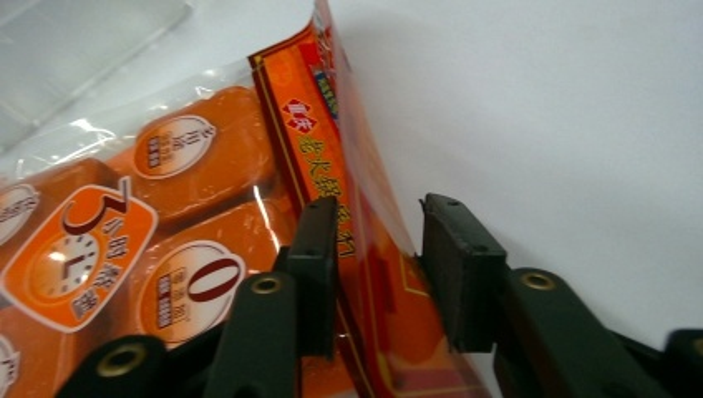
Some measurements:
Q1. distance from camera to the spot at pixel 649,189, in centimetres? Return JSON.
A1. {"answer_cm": 12.0}

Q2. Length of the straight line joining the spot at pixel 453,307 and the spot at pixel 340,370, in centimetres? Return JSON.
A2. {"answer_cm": 3.3}

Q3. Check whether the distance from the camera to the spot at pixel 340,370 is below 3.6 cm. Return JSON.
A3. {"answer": false}

